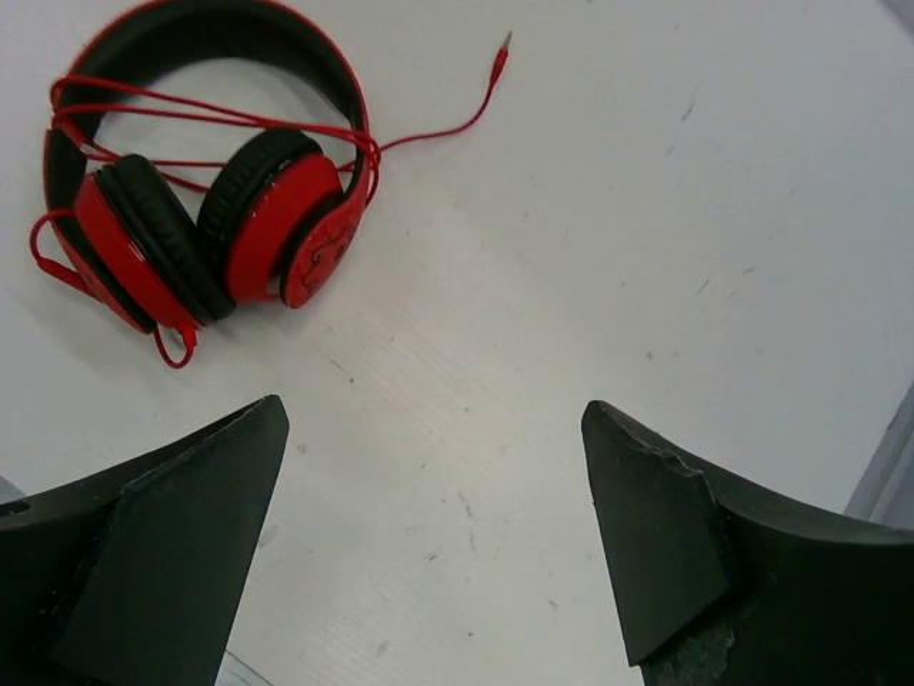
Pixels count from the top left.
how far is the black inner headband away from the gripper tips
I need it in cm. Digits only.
29.0
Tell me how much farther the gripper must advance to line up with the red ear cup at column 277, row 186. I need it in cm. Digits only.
12.6
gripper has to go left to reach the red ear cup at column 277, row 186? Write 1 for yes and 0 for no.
1
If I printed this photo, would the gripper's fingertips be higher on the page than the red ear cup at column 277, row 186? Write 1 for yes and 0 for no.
0
